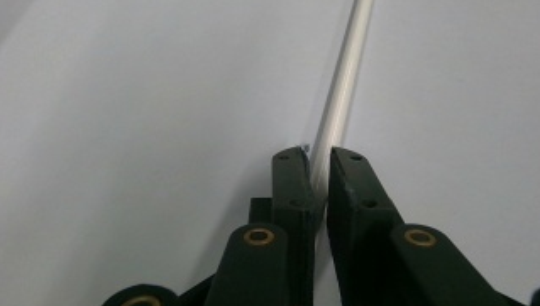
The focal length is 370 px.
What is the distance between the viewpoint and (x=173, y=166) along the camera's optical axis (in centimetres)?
11.7

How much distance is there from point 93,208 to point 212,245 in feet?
0.125

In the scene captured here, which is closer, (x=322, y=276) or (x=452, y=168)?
(x=322, y=276)

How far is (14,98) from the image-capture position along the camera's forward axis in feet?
0.407

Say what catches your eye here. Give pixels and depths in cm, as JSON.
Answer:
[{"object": "chopstick", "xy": [344, 97], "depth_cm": 12.4}]

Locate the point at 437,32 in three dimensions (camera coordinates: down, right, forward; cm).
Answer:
(-4.4, 6.1, 13.1)

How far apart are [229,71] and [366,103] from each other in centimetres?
4.8

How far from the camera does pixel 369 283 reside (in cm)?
7.3

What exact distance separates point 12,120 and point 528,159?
0.558 ft

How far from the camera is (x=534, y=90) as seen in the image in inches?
4.92

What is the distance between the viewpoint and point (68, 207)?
113mm

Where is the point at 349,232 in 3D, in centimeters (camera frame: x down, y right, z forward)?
(1.6, 1.6, 7.3)

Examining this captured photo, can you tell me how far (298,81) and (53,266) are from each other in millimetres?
95

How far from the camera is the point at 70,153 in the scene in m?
0.118

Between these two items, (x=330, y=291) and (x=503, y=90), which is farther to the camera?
(x=503, y=90)

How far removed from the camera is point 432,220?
11.2cm

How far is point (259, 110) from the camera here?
0.122 metres
